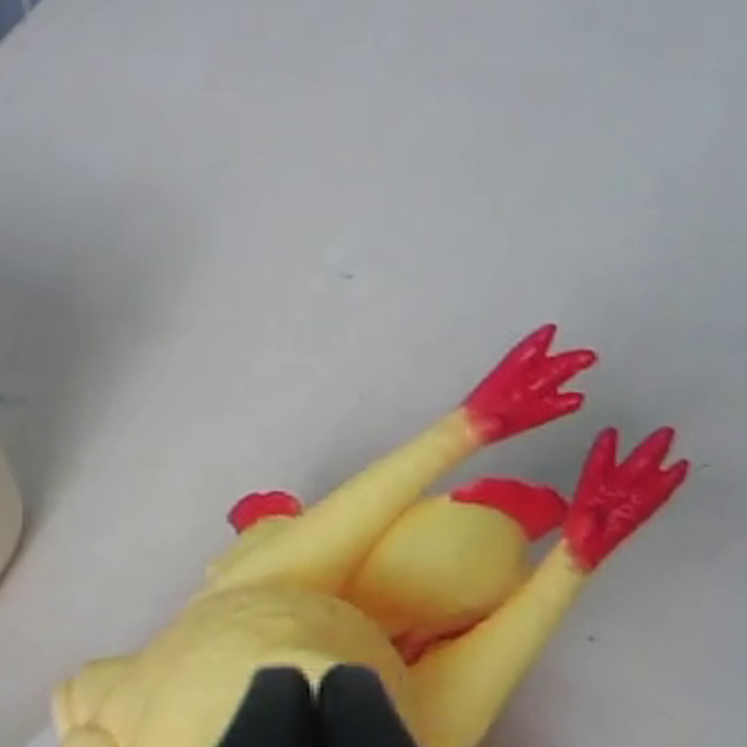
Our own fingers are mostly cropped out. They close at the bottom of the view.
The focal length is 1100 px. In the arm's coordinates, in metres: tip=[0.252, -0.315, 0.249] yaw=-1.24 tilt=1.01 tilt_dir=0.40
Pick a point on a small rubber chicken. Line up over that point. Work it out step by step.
Small rubber chicken: pixel (377, 577)
Spot straight below the gripper: below the image
Error right in the image ≈ 0.002 m
Error up in the image ≈ 0.113 m
Image right, in the arm's axes = (cos(yaw), sin(yaw)) = (cos(-1.24), sin(-1.24)) = (0.325, -0.946)
Image up, in the arm's axes = (-sin(yaw), cos(yaw)) = (0.946, 0.325)
Move = error right × image right + error up × image up = 0.002 × (0.325, -0.946) + 0.113 × (0.946, 0.325) = (0.108, 0.035) m
Target = tip + move = (0.252, -0.315) + (0.108, 0.035) = (0.360, -0.280) m
Length of the move = √(0.108² + 0.035²) = 0.114 m
Lined up already (within 0.02 m)? 0.114 ≥ 0.02, so no
